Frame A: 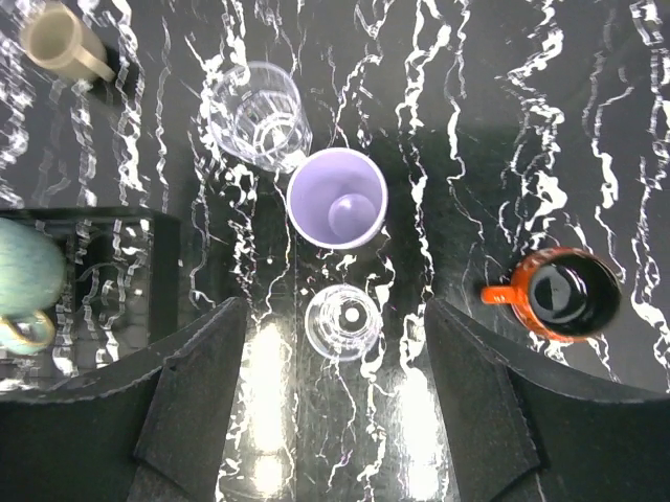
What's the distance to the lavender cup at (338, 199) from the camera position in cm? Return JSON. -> {"value_cm": 42}
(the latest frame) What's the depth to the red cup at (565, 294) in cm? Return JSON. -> {"value_cm": 38}
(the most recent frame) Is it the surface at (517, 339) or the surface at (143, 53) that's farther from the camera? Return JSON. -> {"value": "surface at (143, 53)"}
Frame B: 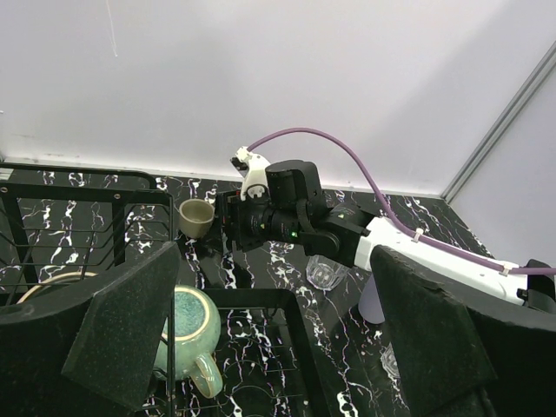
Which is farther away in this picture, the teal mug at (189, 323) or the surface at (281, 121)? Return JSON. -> {"value": "surface at (281, 121)"}
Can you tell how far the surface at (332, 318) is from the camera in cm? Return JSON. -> {"value_cm": 59}
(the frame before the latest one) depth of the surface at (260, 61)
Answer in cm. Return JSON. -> {"value_cm": 45}
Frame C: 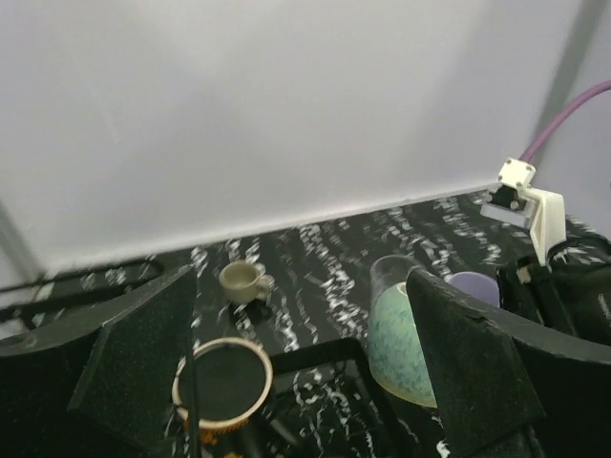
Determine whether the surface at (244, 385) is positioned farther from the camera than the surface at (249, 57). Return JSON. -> {"value": false}
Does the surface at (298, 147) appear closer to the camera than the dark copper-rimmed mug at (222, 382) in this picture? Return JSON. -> {"value": false}
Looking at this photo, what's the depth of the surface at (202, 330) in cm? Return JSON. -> {"value_cm": 61}
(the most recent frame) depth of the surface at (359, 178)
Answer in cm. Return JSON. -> {"value_cm": 85}
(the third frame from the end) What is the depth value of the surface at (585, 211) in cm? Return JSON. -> {"value_cm": 39}
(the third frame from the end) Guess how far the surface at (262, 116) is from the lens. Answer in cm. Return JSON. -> {"value_cm": 42}
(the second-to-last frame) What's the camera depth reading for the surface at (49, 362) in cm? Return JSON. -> {"value_cm": 7}
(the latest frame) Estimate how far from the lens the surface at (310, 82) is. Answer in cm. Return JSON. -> {"value_cm": 69}
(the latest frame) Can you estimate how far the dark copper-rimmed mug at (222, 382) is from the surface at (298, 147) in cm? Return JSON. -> {"value_cm": 50}
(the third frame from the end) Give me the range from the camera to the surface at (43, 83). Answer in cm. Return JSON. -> {"value_cm": 49}
